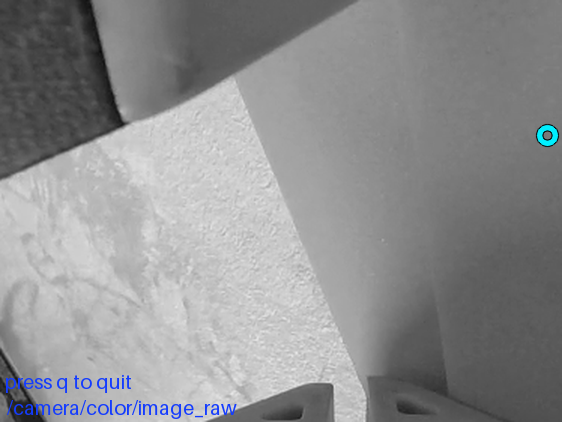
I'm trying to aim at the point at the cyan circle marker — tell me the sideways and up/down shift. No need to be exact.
For a straight-on approach to the point at the cyan circle marker, shift the end effector 2 centimetres to the right and 5 centimetres up.
